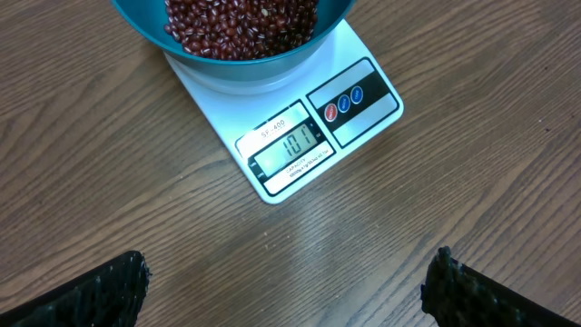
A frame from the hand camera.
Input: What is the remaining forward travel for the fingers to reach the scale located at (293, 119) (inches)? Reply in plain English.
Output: To be level with the scale located at (293, 119), the gripper must still advance 6.7 in.
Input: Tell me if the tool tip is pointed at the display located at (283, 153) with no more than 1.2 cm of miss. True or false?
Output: false
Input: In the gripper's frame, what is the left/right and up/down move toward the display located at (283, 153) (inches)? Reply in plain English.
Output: Aligning the claw with the display located at (283, 153) in the gripper frame takes 0.2 in left and 1.1 in down.
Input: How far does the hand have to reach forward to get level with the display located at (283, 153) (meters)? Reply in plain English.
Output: Moving straight along its axis, the tool tip reaches the level of the display located at (283, 153) after 0.155 m.
